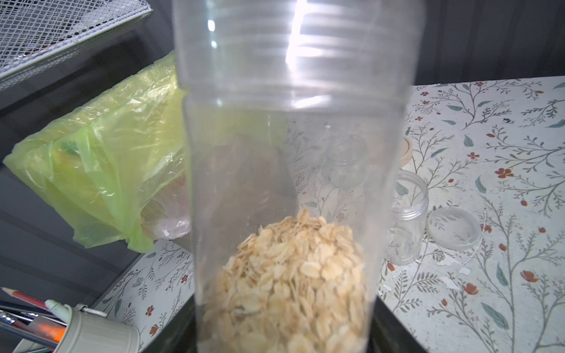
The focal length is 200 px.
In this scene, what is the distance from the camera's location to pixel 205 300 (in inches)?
2.81

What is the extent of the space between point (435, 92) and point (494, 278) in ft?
1.308

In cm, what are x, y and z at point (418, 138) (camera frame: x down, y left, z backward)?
(-7.1, -27.2, -39.8)

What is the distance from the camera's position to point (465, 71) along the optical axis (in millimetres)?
468

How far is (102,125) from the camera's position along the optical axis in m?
0.139

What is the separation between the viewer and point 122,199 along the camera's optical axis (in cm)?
16.0

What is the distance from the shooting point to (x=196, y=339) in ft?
0.236

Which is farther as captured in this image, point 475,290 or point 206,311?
point 475,290

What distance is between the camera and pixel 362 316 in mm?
65

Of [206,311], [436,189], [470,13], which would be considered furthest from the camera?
[470,13]

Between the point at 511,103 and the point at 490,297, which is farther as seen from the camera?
the point at 511,103

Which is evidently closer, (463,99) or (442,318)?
(442,318)

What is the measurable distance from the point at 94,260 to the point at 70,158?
44.4cm

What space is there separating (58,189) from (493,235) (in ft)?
1.487

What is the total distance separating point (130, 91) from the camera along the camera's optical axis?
0.319m

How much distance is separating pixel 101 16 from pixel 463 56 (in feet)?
2.334

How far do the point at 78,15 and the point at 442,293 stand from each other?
25.08 inches

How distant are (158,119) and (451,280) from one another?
34.8 centimetres

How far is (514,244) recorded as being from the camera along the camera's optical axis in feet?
0.784

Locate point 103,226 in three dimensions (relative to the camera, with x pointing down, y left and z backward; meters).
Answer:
(0.045, 0.169, -0.187)

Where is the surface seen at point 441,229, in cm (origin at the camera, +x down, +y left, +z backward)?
(6.9, -22.1, -27.6)

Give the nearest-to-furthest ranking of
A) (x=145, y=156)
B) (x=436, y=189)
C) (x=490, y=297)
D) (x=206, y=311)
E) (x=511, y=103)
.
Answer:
(x=206, y=311), (x=145, y=156), (x=490, y=297), (x=436, y=189), (x=511, y=103)

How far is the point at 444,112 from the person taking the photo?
0.417 m
